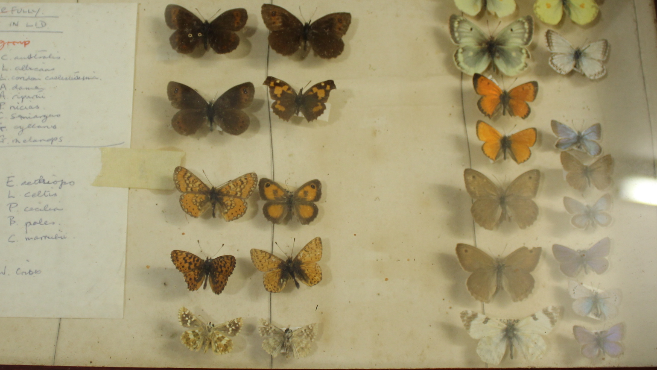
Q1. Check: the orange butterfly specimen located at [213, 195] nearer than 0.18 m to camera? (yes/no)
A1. No

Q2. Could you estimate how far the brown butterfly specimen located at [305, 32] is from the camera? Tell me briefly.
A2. The depth of the brown butterfly specimen located at [305, 32] is 0.391 m.

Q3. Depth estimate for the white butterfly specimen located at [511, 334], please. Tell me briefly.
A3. The camera is separated from the white butterfly specimen located at [511, 334] by 0.362 m.

